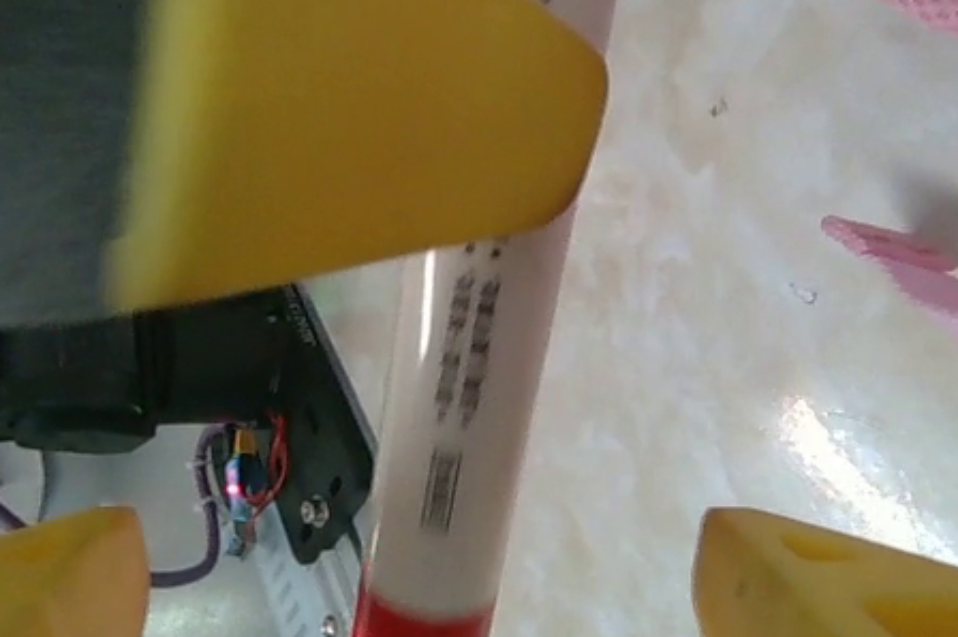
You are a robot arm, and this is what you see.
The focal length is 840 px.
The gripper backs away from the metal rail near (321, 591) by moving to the right.
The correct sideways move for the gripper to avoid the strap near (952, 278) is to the left.
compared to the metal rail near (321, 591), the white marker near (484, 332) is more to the right in this shot.
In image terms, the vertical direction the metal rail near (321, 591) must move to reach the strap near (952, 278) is up.
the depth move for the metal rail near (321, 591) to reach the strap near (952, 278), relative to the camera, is closer
